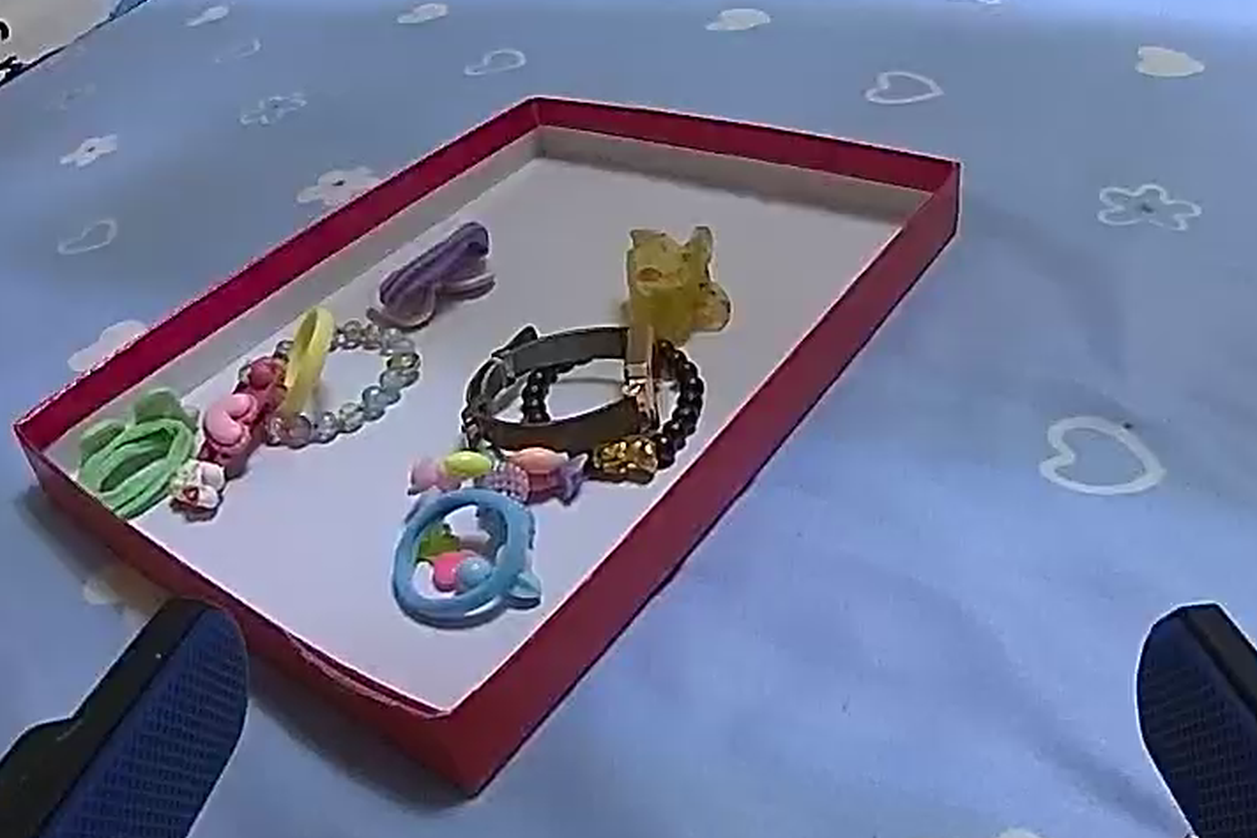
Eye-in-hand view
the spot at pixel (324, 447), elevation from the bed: 0.0 cm
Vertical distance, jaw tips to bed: 10.0 cm
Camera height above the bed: 19.8 cm
